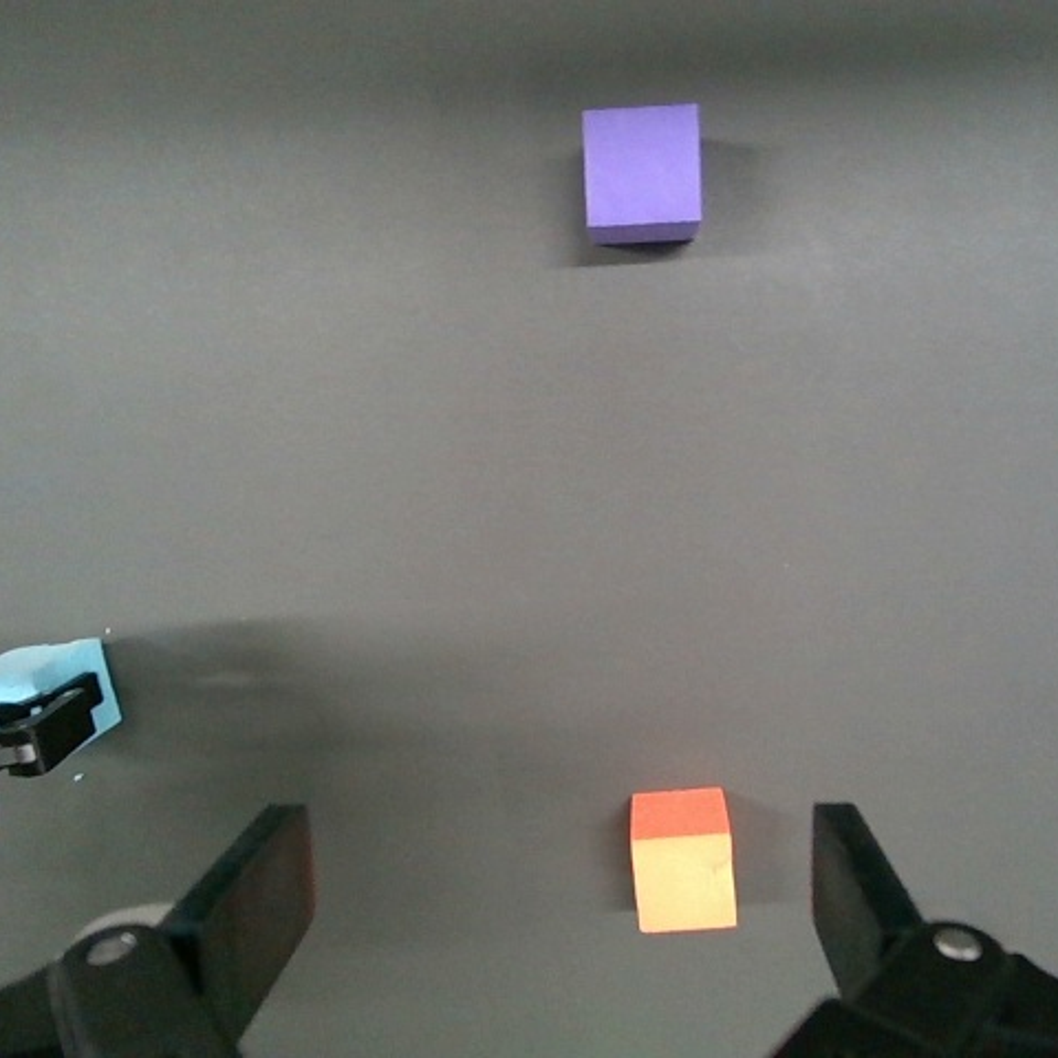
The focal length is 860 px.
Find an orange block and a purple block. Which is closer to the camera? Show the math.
Orange block: at (679, 836), depth ≈ 52.2 cm
Purple block: at (642, 148), depth ≈ 46.0 cm
Depths: 46.0 < 52.2
Closer to the camera: purple block
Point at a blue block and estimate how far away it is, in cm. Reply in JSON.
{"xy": [18, 673], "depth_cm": 50.6}
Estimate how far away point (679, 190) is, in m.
0.463
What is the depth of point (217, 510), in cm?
56.0
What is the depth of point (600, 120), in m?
0.458
